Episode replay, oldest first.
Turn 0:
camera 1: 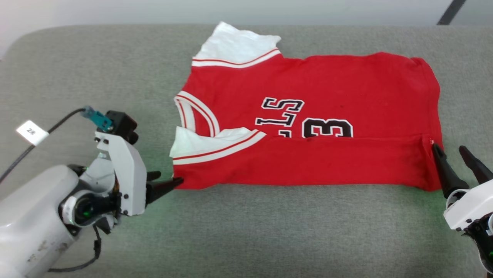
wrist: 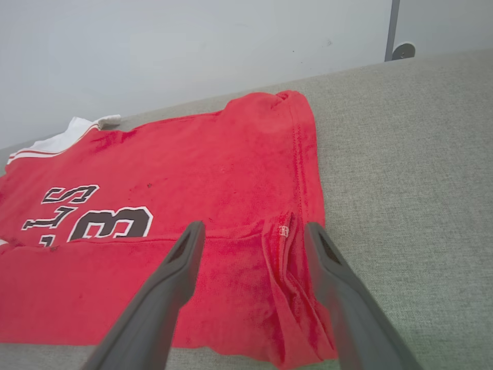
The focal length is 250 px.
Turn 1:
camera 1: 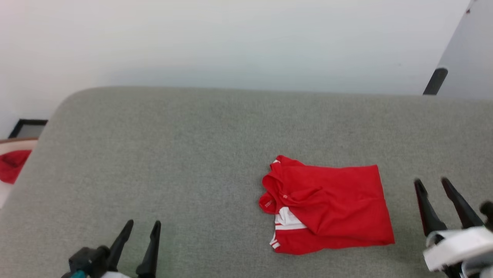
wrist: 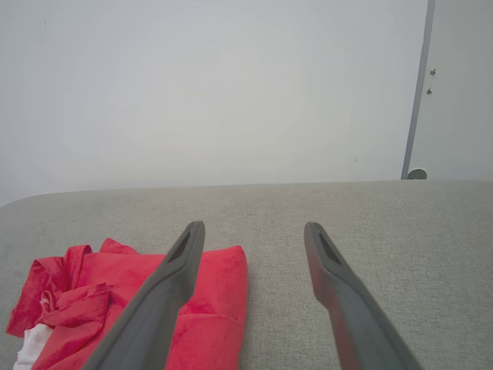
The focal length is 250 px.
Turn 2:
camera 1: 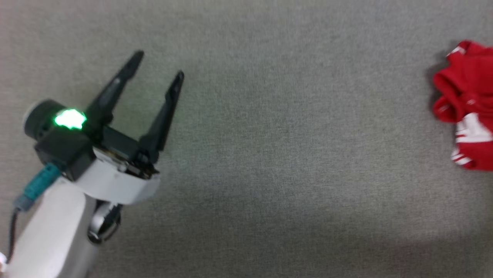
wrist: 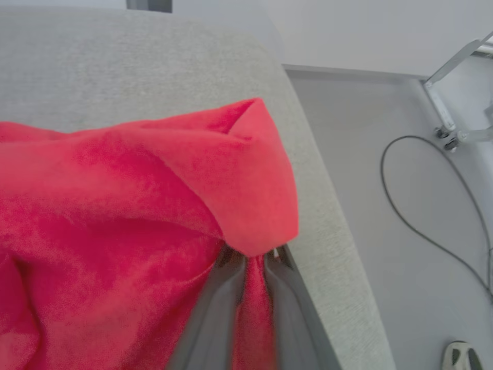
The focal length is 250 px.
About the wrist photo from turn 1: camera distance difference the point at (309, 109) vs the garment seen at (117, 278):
0.307 meters.
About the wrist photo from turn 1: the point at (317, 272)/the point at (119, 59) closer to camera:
The point at (317, 272).
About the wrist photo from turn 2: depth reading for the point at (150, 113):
0.210 meters.
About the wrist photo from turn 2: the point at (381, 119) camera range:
0.754 meters.
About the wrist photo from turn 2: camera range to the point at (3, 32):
0.209 meters.
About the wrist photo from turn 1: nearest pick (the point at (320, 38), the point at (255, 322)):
The point at (255, 322).
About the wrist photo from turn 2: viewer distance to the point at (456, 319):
0.562 meters.
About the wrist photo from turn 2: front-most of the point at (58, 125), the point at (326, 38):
The point at (58, 125).
